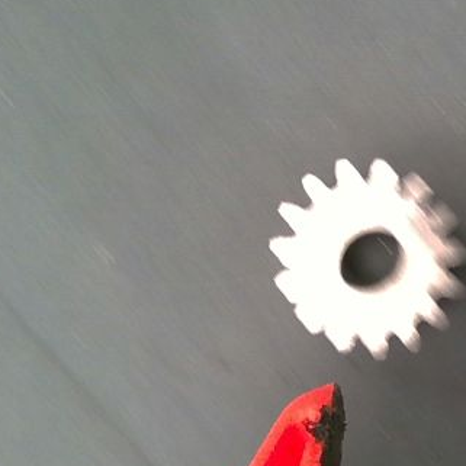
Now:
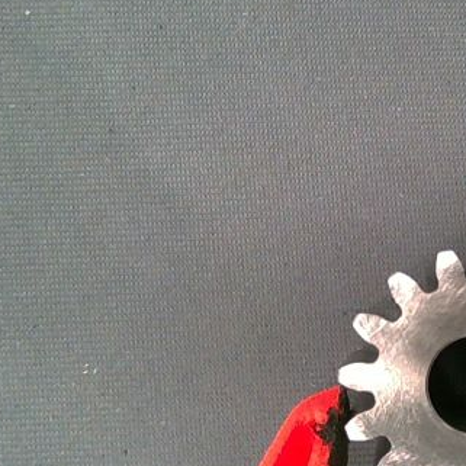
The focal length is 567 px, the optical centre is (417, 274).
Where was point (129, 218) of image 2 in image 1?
[127, 138]
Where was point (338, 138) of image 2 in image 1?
[285, 77]
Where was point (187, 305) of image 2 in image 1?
[174, 204]
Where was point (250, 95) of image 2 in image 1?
[215, 41]
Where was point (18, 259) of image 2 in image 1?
[45, 168]
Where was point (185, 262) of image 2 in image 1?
[171, 171]
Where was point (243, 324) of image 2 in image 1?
[216, 218]
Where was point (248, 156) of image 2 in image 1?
[216, 90]
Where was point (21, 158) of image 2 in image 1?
[41, 90]
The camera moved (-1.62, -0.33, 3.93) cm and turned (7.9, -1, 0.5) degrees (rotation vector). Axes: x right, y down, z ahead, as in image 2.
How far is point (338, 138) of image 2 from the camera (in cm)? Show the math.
Same point in image 1: (285, 77)
Lens distortion: small
With the camera's turn undone = (285, 77) rotated by (-7.9, 1, -0.5) degrees = (299, 163)
Parallax in x = 299 - 338 = -39 px
Pixels from centre = 299 - 417 = -118 px
Depth = (focal length × move right - pixels from centre × move ahead) / parallax = (567 × (-1.62) - (-118) × 3.93) / (-39) = (-918.54 - (-463.74)) / (-39) = -454.8 / (-39) = 11.7 cm
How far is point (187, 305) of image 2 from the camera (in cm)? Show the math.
Same point in image 1: (174, 204)
Lens distortion: small
With the camera's turn undone = (174, 204) rotated by (-7.9, 1, -0.5) degrees = (187, 285)
Parallax in y = 285 - 305 = -20 px
Pixels from centre = 285 - 274 = 11 px
Depth = (focal length × move down - pixels from centre × move ahead) / parallax = (567 × (-0.33) - 11 × 3.93) / (-20) = (-187.11 - 43.23) / (-20) = -230.34 / (-20) = 11.5 cm
